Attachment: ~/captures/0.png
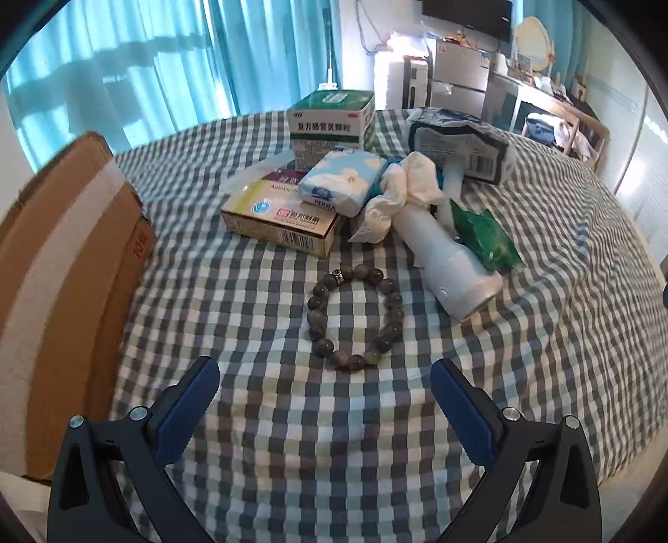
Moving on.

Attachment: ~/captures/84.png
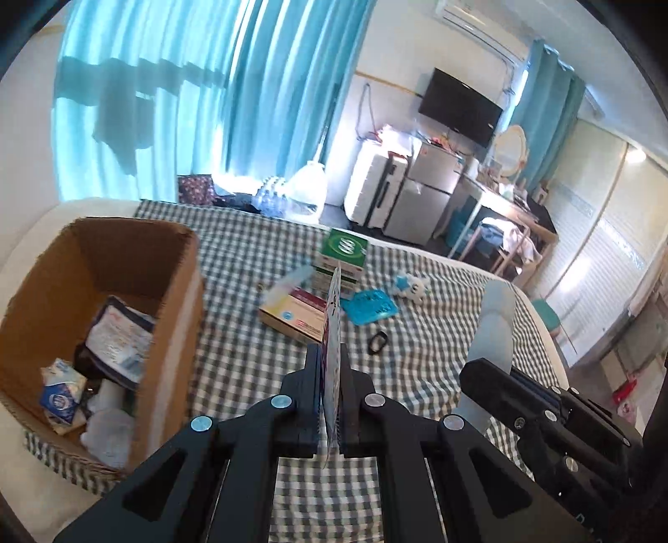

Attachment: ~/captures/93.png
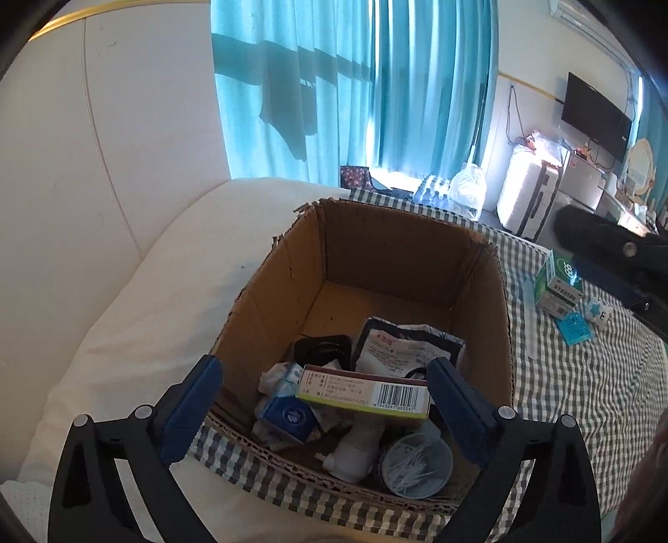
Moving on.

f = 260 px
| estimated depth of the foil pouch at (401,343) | 26cm |
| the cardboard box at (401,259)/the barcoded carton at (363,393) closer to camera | the barcoded carton |
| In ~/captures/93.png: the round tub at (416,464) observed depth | 18cm |
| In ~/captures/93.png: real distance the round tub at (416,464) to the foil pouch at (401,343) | 13cm |
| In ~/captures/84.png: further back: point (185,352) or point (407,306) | point (407,306) |
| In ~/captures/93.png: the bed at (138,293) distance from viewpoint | 41cm |
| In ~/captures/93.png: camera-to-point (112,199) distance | 35cm |
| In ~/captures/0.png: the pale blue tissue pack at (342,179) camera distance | 19cm |
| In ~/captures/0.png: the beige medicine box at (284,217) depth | 20cm |
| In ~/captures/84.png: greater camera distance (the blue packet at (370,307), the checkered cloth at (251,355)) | the blue packet |
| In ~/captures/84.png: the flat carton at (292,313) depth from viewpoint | 38cm |
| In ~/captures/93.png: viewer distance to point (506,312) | 19cm |
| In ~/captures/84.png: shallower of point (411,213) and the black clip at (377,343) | the black clip at (377,343) |
